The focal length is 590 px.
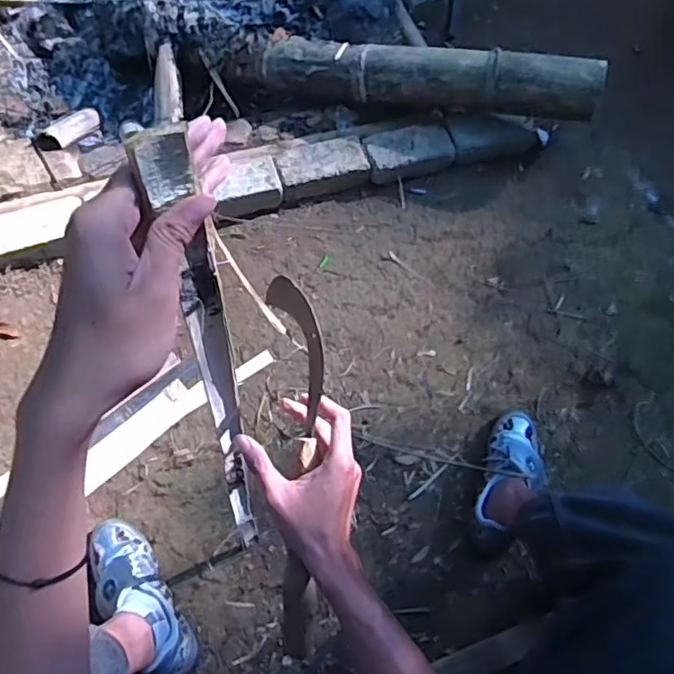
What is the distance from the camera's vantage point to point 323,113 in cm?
141.3

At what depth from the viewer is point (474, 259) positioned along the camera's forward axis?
131.8cm

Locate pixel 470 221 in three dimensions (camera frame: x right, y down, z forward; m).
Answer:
(0.305, -0.264, 1.355)

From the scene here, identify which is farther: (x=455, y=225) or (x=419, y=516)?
(x=455, y=225)

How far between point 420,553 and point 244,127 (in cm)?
99.8

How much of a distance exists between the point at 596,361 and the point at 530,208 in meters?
0.41

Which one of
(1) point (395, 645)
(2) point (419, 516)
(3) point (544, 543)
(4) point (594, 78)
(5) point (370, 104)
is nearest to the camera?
(1) point (395, 645)

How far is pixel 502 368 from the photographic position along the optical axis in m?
1.20

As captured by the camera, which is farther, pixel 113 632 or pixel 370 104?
pixel 370 104

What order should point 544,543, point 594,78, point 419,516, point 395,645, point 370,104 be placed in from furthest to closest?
1. point 370,104
2. point 594,78
3. point 419,516
4. point 544,543
5. point 395,645

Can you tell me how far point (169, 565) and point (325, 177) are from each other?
33.60 inches

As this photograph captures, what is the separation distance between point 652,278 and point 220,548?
3.525 ft

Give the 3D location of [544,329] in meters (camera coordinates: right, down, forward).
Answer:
(0.434, -0.016, 1.242)

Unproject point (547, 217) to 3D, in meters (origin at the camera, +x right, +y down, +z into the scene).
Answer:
(0.488, -0.277, 1.377)

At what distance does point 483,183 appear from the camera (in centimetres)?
140.0

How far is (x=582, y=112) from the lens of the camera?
1.29m

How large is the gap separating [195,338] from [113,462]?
0.78m

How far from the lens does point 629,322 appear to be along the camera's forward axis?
4.208 feet

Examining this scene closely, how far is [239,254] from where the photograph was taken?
51.27 inches

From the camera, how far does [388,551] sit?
1.03 metres

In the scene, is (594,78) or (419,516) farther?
(594,78)

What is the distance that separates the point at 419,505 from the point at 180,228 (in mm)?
859

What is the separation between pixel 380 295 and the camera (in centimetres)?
126.9
